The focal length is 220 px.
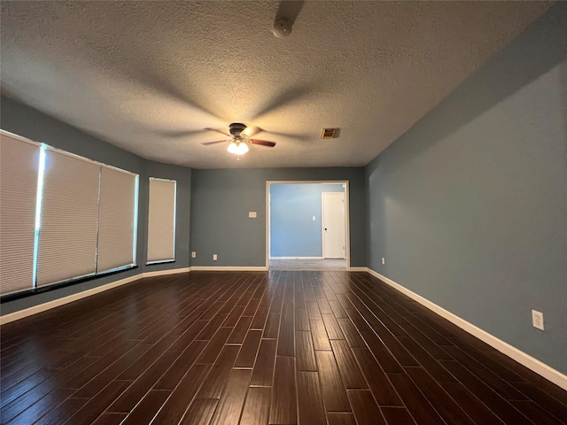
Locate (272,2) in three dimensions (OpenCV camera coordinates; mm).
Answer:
(-65, -1236, 1314)

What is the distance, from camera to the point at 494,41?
159cm

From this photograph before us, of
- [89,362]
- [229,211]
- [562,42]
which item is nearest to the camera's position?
[562,42]

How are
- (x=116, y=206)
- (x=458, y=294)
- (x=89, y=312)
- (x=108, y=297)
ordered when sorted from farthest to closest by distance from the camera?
(x=116, y=206)
(x=108, y=297)
(x=89, y=312)
(x=458, y=294)

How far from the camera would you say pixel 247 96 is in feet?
7.41

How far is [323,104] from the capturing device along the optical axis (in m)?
2.41

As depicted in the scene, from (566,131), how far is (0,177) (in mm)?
4559

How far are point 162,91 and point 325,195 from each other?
5480 mm

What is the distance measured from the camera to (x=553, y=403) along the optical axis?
1.20m

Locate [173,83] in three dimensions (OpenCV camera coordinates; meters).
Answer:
(-1.01, -1.18, 2.06)

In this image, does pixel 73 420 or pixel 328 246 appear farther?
pixel 328 246

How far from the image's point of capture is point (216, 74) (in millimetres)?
1930

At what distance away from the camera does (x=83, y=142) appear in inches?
123

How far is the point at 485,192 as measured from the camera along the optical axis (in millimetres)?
1836

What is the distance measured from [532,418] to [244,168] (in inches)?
198

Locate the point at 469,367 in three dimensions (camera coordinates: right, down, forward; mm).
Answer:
(1256, 1052, 1515)

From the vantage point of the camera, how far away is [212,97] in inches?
89.1

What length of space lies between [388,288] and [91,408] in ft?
11.6

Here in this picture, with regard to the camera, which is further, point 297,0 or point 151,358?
point 151,358

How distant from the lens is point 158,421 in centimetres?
110

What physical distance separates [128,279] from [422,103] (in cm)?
508

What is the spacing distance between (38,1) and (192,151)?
8.79 feet

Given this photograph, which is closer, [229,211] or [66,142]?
[66,142]
